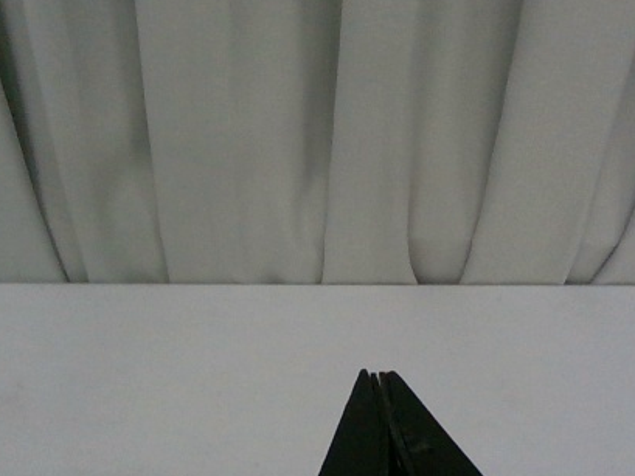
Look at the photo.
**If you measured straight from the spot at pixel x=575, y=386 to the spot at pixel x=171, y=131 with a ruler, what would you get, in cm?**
It's about 36.9 cm.

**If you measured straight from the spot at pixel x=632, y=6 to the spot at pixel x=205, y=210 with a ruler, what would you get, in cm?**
It's about 34.7 cm.

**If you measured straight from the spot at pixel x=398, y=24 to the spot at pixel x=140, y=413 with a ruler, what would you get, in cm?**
It's about 33.2 cm.

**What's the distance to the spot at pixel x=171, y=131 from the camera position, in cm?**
About 47.1 cm from the camera.

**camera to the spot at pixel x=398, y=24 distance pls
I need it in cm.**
About 41.7 cm.

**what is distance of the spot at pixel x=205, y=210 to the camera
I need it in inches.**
I'd say 20.5 in.

